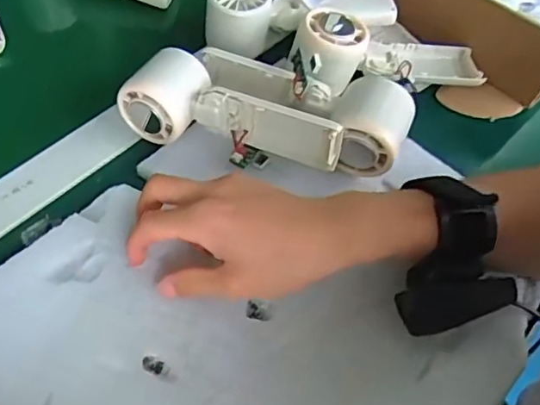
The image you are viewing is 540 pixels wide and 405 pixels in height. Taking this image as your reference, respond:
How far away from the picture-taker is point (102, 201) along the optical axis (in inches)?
15.07

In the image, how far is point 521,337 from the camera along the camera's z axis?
393 millimetres

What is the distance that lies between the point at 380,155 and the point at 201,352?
185 mm

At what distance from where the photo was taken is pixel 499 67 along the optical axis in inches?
19.94

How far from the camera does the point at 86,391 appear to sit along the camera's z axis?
316mm

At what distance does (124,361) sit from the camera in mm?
332

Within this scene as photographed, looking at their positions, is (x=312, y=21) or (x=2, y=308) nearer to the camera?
(x=2, y=308)

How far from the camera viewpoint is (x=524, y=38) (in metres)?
0.475

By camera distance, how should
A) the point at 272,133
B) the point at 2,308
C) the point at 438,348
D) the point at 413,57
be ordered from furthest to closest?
the point at 413,57
the point at 272,133
the point at 438,348
the point at 2,308

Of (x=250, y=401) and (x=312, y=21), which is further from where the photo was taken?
(x=312, y=21)

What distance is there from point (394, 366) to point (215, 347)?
110 mm

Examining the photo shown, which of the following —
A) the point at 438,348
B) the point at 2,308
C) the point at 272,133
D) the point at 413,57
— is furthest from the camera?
the point at 413,57

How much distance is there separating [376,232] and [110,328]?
0.171 meters

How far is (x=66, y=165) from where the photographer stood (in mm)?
407

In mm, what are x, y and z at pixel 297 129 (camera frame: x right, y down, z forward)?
(19, -54, 411)

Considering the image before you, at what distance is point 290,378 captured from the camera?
0.348m

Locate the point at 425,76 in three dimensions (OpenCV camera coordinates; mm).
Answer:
(128, -106, 479)

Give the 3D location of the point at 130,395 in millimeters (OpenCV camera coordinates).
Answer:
(-82, 112, 322)

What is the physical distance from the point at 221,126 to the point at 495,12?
25.1 cm

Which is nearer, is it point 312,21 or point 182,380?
point 182,380

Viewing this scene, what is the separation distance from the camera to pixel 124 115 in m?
0.417

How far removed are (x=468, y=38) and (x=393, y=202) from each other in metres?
0.234

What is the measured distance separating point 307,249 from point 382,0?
0.277 meters
